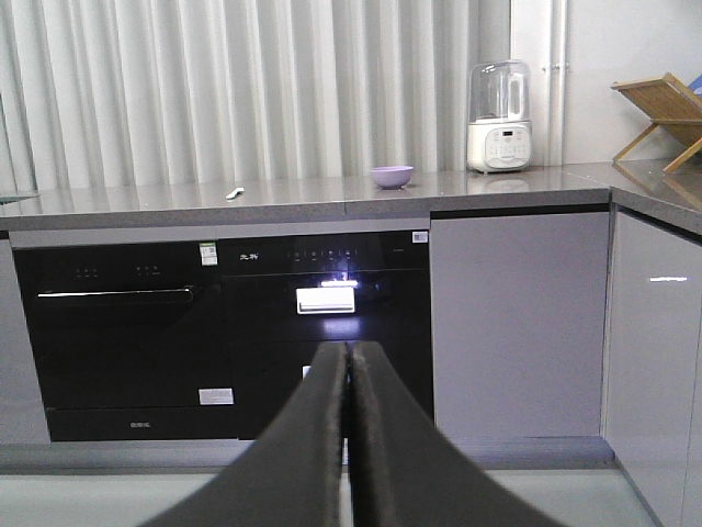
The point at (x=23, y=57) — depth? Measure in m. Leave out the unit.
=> 2.04
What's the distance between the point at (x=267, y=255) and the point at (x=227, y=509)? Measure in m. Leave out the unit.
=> 1.46
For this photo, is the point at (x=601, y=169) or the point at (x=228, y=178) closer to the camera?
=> point at (x=601, y=169)
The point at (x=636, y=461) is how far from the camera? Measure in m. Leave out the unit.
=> 1.38
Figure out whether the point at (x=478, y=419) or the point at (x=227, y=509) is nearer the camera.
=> point at (x=227, y=509)
